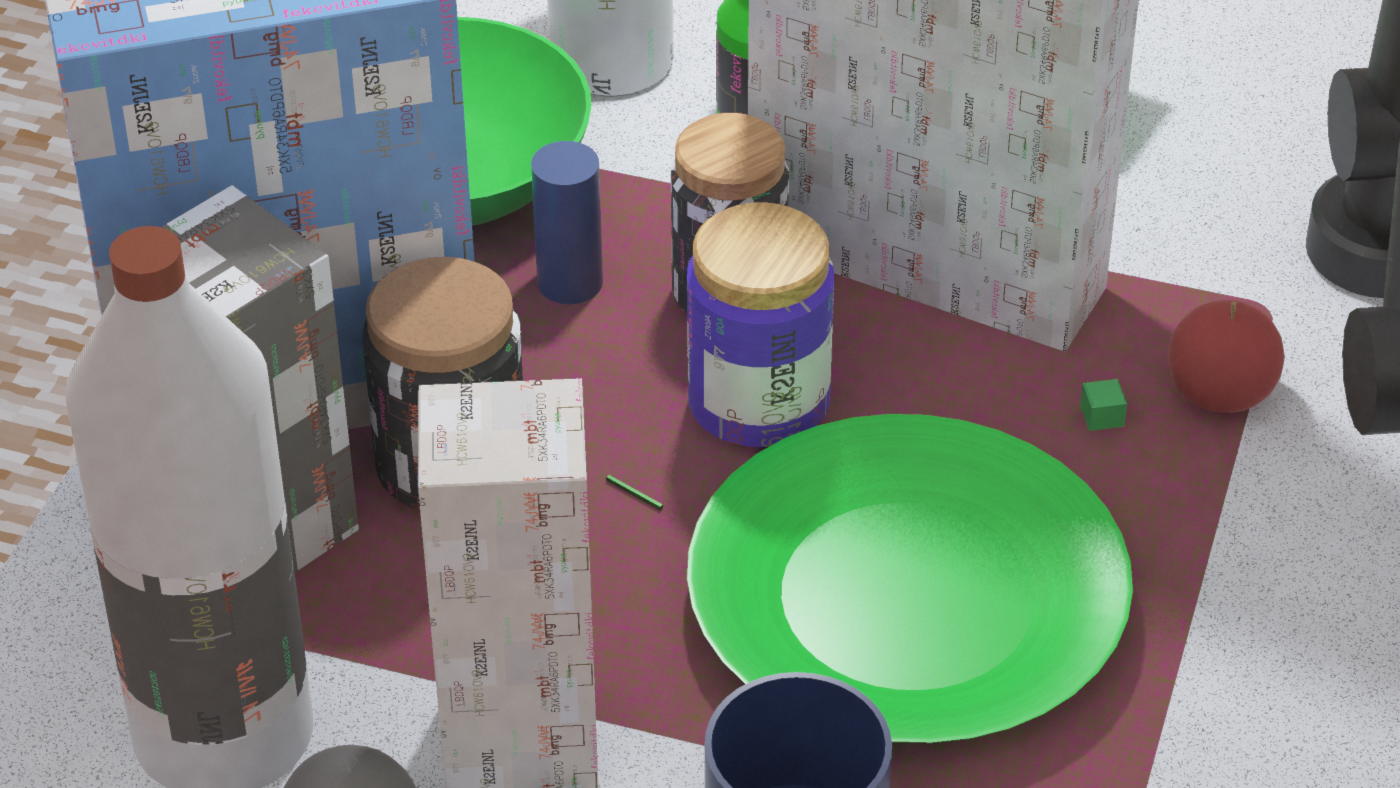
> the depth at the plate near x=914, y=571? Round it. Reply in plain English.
Approximately 1.7 m.
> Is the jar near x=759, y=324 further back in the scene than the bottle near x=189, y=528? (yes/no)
Yes.
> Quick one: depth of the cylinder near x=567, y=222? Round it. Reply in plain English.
1.8 m or so.
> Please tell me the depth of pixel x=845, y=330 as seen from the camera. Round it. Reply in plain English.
It's roughly 1.8 m from the lens.
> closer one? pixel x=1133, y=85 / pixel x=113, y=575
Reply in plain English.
I'd say pixel x=113, y=575.
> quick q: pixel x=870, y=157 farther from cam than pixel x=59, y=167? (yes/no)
No.
